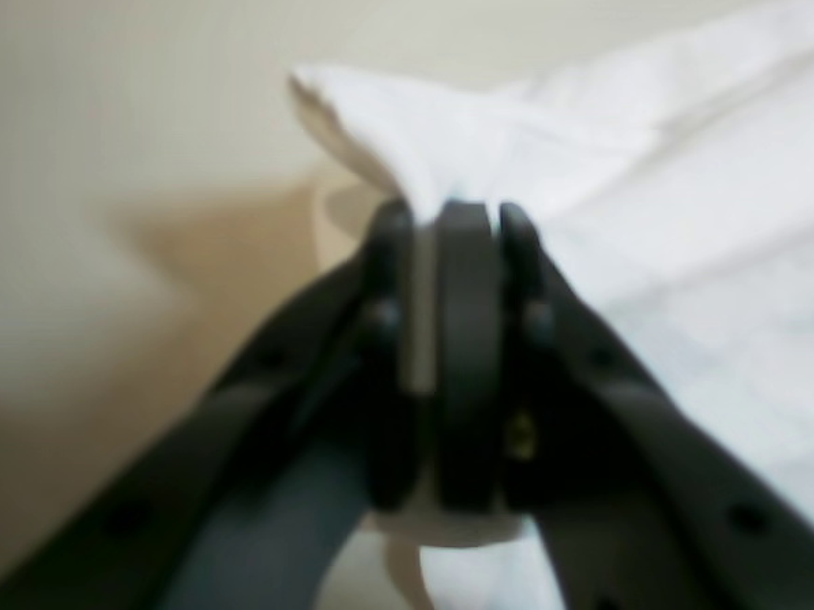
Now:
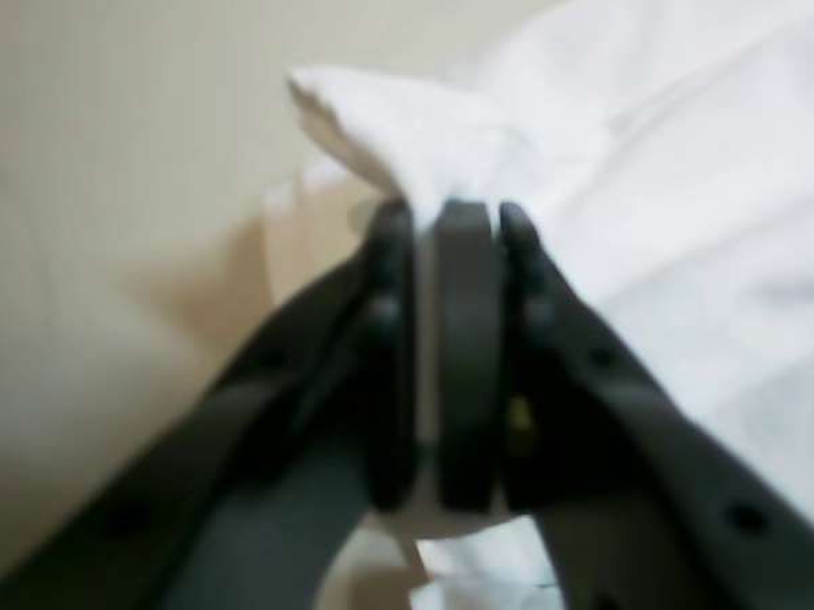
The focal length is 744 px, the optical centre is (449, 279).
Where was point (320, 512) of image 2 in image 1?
on the gripper
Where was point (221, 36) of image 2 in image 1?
[250, 71]
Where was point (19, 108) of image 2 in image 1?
out of view
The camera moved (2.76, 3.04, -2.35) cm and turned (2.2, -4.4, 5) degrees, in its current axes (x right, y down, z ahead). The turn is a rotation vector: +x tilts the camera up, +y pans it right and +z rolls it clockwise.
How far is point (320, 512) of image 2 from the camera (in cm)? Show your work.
In image 1: it moves with the camera, so can't triangulate
Depth ≈ 8.8 cm
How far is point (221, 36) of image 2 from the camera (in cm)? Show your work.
In image 1: (250, 71)
Lens distortion: small
With the camera's turn undone = (250, 71) rotated by (-2.2, 4.4, -5) degrees = (296, 120)
Parallax in y = 120 − 36 = 84 px
Pixels from centre = 120 − 279 = -159 px
Depth = (focal length × move down − pixels from centre × move ahead) / parallax = (744 × 3.04 − (-159) × (-2.35)) / 84 = (2261.76 − 373.65) / 84 = 1888.11 / 84 = 22.5 cm
